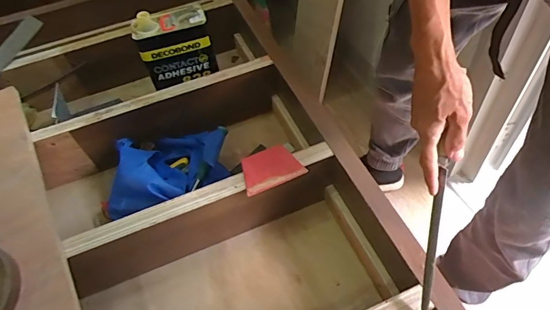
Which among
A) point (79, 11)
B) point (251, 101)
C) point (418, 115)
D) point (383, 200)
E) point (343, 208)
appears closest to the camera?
point (418, 115)

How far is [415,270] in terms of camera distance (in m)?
0.557

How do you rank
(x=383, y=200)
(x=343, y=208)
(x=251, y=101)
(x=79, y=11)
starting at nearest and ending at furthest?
1. (x=383, y=200)
2. (x=343, y=208)
3. (x=251, y=101)
4. (x=79, y=11)

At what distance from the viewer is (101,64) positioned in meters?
0.998

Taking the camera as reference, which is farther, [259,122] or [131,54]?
[131,54]

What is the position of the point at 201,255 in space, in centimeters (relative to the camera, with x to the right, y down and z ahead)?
(-14.8, 20.2, 75.7)

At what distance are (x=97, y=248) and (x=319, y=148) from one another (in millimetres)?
424

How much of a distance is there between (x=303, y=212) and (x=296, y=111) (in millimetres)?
262

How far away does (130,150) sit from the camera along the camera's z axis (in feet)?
2.627

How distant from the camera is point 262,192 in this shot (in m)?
0.679

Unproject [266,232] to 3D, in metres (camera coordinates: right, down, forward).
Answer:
(-0.017, 0.160, 0.774)

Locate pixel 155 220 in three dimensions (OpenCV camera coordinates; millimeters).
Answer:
(-204, 111, 640)

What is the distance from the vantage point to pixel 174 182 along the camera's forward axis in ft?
2.622

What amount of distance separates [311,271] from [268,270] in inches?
3.27

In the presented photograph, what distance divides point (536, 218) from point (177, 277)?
60.6 centimetres

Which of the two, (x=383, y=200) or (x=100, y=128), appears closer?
(x=383, y=200)

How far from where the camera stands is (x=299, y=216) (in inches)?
31.45

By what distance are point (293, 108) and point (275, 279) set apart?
16.13 inches

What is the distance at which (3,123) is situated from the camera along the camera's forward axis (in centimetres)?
75.8

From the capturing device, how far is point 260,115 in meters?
0.970

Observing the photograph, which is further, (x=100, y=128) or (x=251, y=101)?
(x=251, y=101)

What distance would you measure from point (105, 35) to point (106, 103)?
0.185 m

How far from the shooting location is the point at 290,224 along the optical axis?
2.586ft
